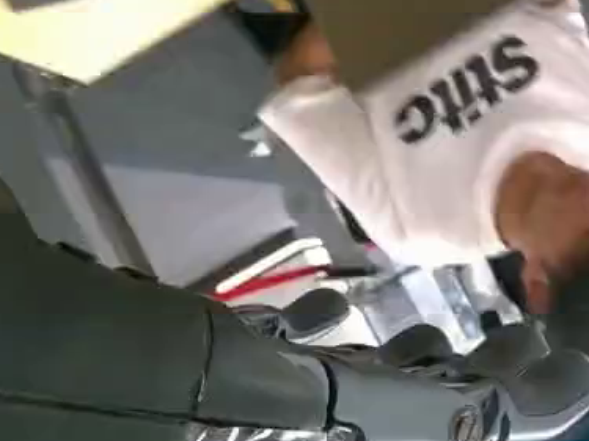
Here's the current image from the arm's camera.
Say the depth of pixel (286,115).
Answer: It's about 97 centimeters away.
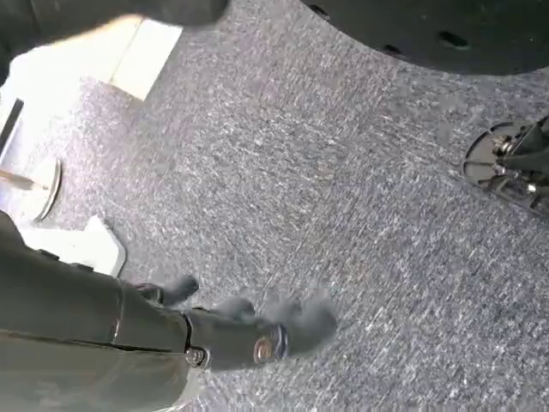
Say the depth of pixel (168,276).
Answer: It's about 90 centimeters away.
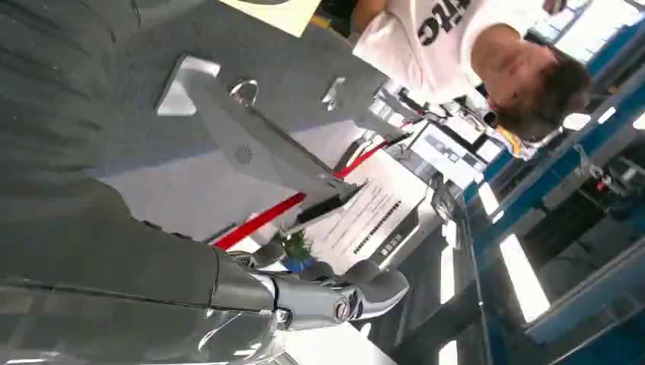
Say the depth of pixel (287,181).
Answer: It's about 155 centimeters away.
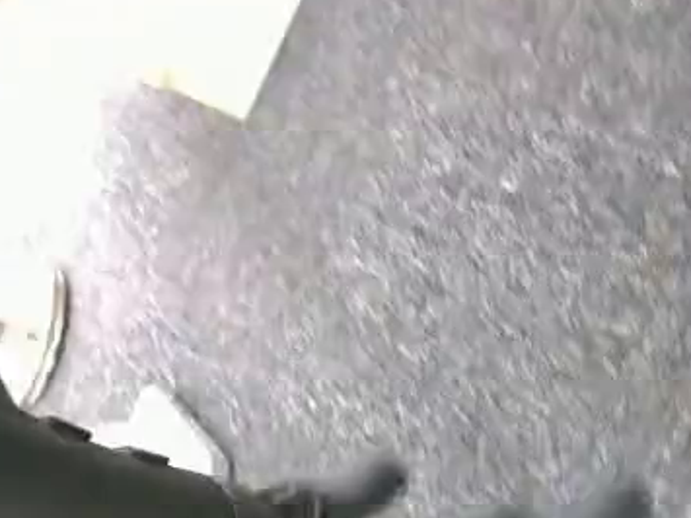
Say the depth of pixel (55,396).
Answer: It's about 152 centimeters away.
